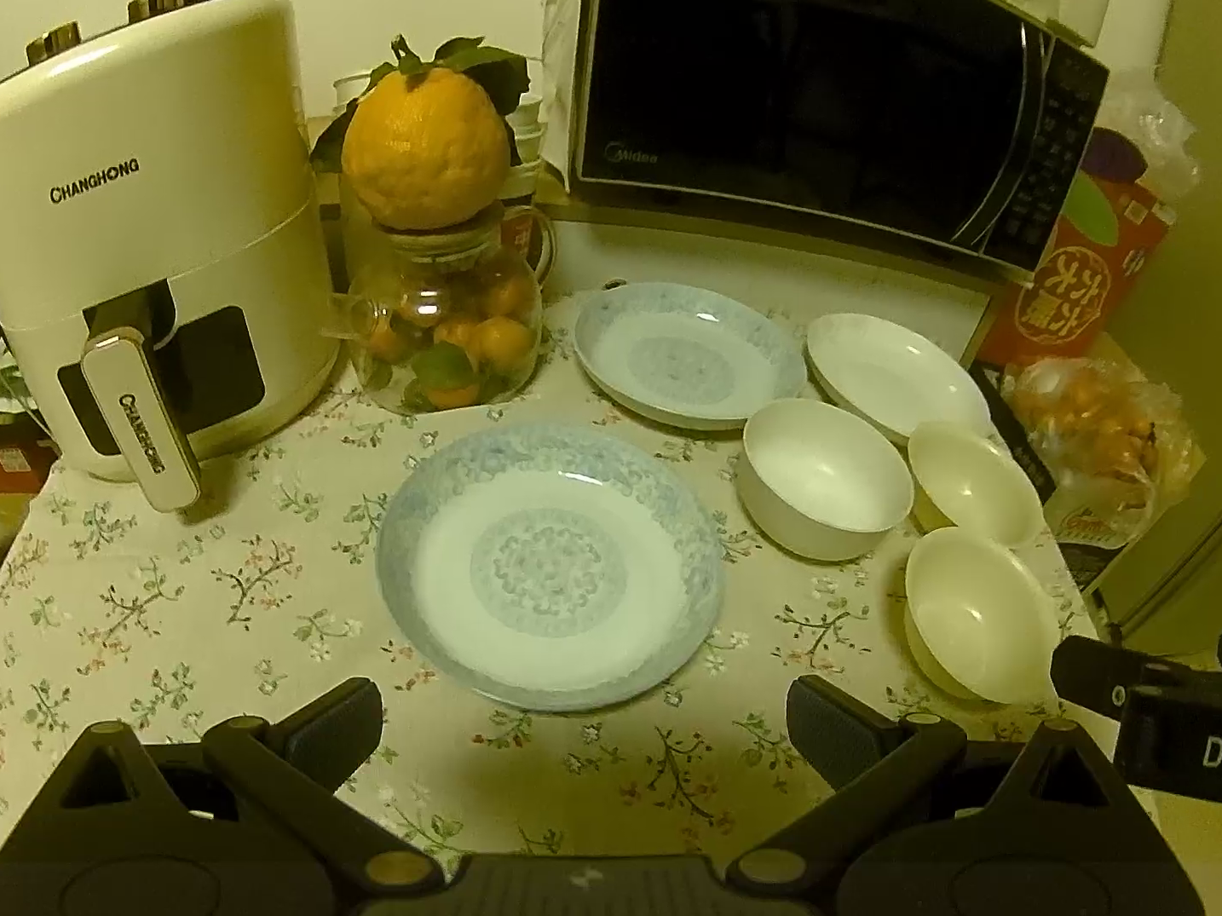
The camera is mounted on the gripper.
Input: Suppose the photo fades out column by column, beginning on the left. Is the white air fryer gone before the middle of the picture?
Output: Yes.
Input: Swinging the camera right or left: which one points it more away from the black Midea microwave located at column 884, row 92?
Output: Left.
